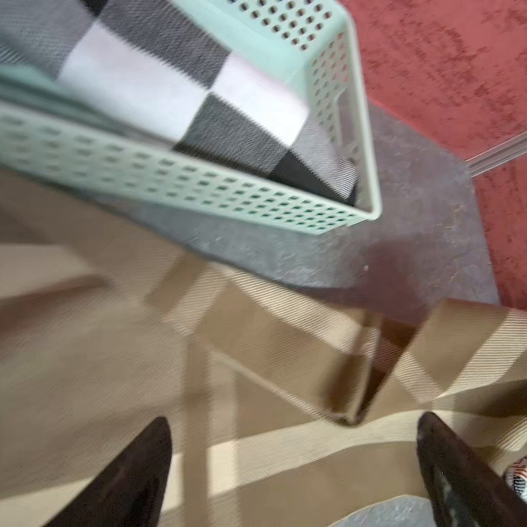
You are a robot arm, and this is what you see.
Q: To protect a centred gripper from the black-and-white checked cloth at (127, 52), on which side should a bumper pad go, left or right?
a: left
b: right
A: a
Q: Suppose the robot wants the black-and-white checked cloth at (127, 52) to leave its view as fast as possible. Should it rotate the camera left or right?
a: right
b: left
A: a
